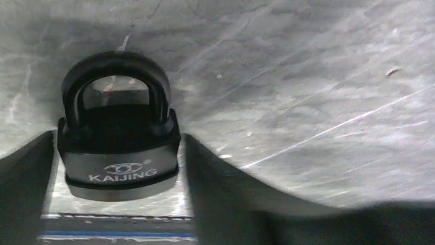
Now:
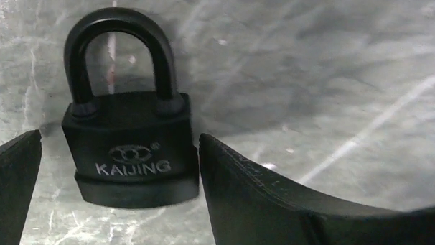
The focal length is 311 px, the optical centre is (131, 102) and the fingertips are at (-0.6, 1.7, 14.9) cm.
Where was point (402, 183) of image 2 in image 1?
[319, 168]
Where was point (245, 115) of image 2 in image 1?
[221, 125]
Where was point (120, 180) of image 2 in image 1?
[109, 183]
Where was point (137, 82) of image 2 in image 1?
[132, 97]
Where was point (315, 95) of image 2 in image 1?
[280, 116]
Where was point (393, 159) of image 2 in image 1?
[319, 155]
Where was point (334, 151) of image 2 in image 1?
[280, 149]
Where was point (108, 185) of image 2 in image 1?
[95, 187]
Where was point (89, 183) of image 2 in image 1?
[80, 186]
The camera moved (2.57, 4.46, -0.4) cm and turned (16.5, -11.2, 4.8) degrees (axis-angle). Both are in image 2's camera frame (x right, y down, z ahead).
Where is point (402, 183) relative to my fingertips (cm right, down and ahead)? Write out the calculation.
In image 1: (319, 168)
Lens distortion: small
Without the rotation = (319, 168) rotated by (-16.5, 11.2, -4.8) degrees = (456, 268)
Disparity in y = 268 − 183 = 85 px
Pixels from centre = 268 − 102 = 166 px
Depth = (focal length × move down − pixels from centre × move ahead) ÷ disparity = (311 × 4.46 − 166 × (-0.4)) ÷ 85 = (1387.06 − (-66.4)) ÷ 85 = 1453.46 ÷ 85 = 17.1 cm
Right of the camera ≈ 15.1 cm
Down from the camera ≈ 4.5 cm
Offset = (right, down, depth) − fingertips = (15.1, 4.5, 17.1) − (-0.6, 1.7, 14.9) = (15.7, 2.8, 2.2) cm
If I closed now, would that point be between the fingertips? no
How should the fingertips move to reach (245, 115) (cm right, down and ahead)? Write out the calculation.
In image 1: (221, 125)
Lens distortion: small
Without the rotation = (221, 125) rotated by (-16.5, 11.2, -4.8) degrees = (307, 214)
Disparity in y = 214 − 115 = 99 px
Pixels from centre = 214 − 102 = 112 px
Depth = (focal length × move down − pixels from centre × move ahead) ÷ disparity = (311 × 4.46 − 112 × (-0.4)) ÷ 99 = (1387.06 − (-44.8)) ÷ 99 = 1431.86 ÷ 99 = 14.5 cm
Right of the camera = (x − centre x) × depth ÷ focal length = (245 − 131) × 14.5 ÷ 311 = 5.3 cm
Down from the camera = (y − centre y) × depth ÷ focal length = (115 − 102) × 14.5 ÷ 311 = 0.6 cm
Offset = (right, down, depth) − fingertips = (5.3, 0.6, 14.5) − (-0.6, 1.7, 14.9) = (5.9, -1.1, -0.4) cm
If I closed now, would that point be between the fingertips? no
